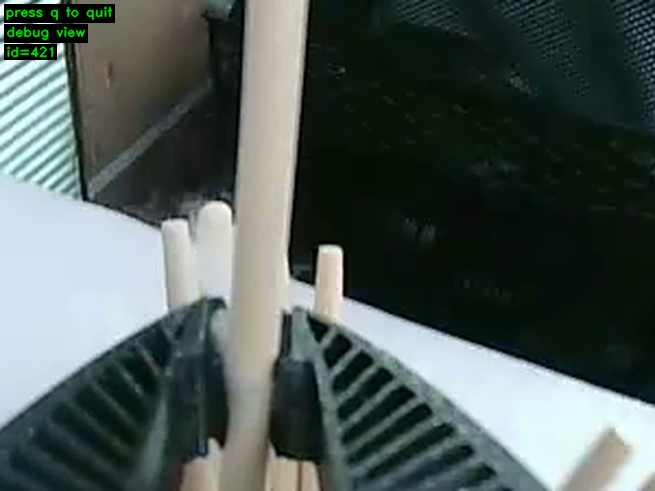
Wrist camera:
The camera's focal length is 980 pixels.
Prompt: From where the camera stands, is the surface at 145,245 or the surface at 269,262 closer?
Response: the surface at 269,262

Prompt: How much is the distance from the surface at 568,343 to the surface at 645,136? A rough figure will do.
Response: 7 in

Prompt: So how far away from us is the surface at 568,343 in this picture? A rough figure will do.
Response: 30 in

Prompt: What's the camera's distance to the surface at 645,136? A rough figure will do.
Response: 25 in

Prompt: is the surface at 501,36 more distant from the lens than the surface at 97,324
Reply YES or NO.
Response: YES

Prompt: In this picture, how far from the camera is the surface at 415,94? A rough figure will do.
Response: 28 in

